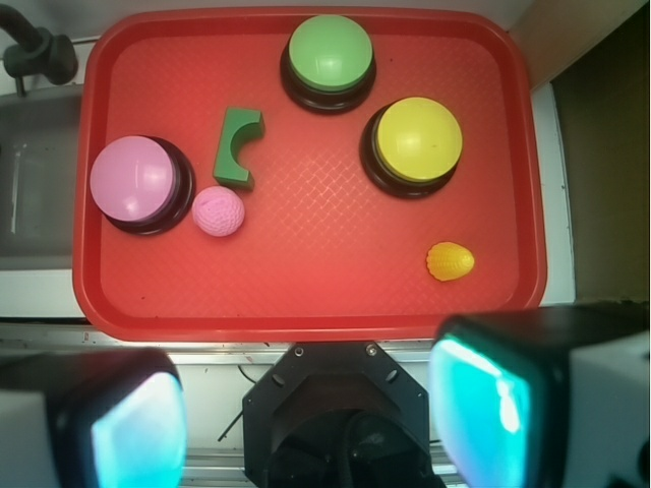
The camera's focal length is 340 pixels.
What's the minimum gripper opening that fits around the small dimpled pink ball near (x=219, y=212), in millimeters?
41 mm
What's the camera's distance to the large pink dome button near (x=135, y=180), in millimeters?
261 mm
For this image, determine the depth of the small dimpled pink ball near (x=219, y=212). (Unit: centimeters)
25.8 cm
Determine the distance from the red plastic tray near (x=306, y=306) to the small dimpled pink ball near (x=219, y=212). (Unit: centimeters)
10.6 cm
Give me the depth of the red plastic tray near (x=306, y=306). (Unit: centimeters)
28.7 cm
